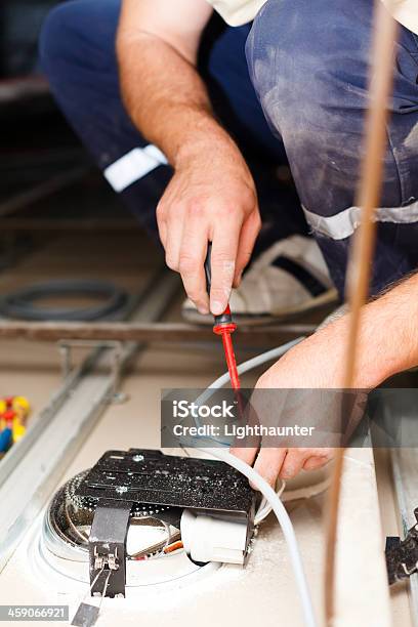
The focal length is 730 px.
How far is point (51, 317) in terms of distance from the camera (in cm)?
167

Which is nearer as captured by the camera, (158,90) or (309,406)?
(309,406)

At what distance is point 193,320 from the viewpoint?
4.72ft

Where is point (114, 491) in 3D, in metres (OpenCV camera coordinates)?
(-0.11, 0.20, 0.83)

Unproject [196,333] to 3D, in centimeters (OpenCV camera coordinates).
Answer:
(-2, 4, 137)

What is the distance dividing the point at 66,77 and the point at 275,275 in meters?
0.62

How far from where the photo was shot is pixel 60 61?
1.55 meters

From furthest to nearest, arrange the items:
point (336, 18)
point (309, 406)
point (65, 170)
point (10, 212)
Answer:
point (65, 170) > point (10, 212) > point (336, 18) > point (309, 406)

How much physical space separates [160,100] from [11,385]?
0.62m

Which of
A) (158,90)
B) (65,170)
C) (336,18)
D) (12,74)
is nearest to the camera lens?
(336,18)

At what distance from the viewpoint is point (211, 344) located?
150cm

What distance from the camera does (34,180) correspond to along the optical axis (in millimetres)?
3953

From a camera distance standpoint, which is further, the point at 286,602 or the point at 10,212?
the point at 10,212

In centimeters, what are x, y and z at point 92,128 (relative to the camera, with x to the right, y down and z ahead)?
(-25, -39, 156)

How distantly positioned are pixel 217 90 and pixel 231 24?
0.35 metres

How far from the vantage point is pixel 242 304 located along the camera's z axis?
4.58ft

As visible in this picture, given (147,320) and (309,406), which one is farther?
(147,320)

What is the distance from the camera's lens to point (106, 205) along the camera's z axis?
357 cm

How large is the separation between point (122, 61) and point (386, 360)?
749 mm

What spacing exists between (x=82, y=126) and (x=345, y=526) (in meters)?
1.13

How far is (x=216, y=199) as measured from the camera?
0.90 m

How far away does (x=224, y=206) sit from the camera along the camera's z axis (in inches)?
35.1

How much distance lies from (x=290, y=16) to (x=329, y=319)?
401 millimetres
